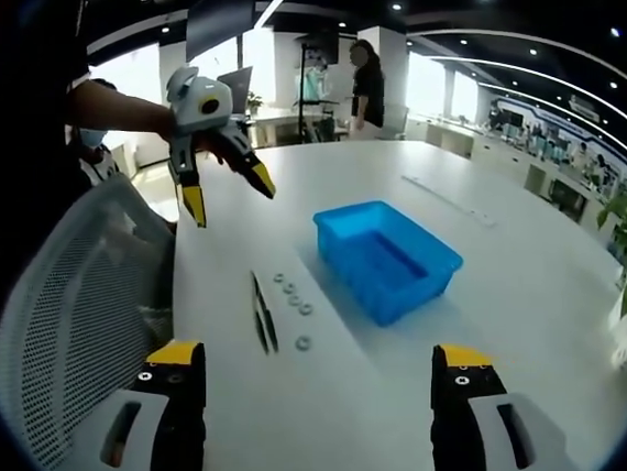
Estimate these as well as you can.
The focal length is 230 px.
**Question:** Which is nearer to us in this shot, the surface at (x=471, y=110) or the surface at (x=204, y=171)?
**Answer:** The surface at (x=204, y=171)

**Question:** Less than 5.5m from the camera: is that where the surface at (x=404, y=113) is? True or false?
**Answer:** True

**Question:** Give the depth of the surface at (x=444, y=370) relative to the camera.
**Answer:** 0.075m

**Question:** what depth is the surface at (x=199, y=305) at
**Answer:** 0.240m

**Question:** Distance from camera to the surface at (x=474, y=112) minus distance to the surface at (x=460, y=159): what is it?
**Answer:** 3.065m

